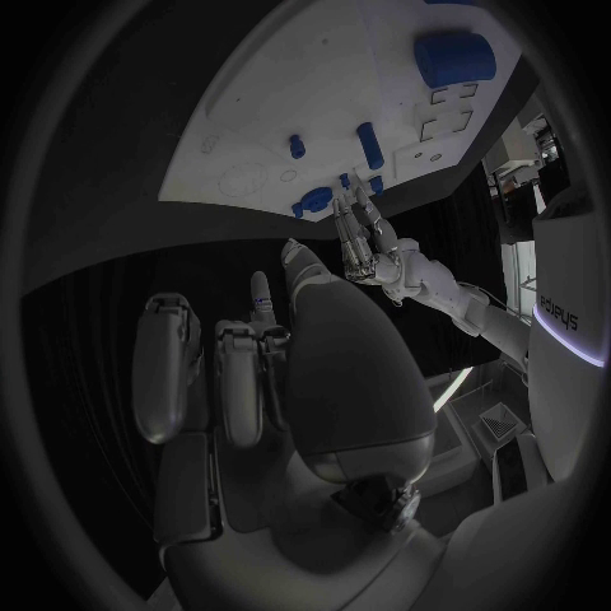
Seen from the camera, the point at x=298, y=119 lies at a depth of 10.7cm.
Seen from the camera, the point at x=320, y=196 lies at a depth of 27.3cm.
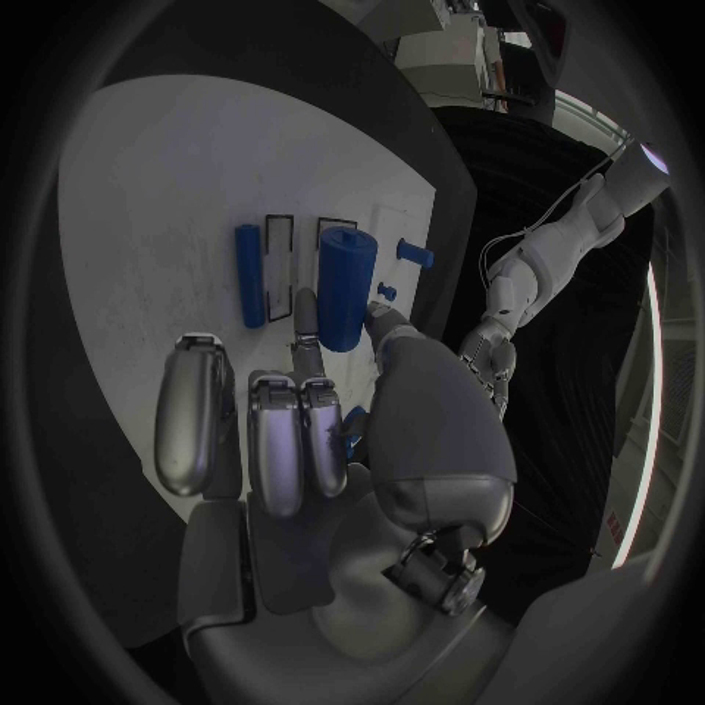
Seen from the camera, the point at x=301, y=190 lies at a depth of 12.1cm.
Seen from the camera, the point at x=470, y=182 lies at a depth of 40.7cm.
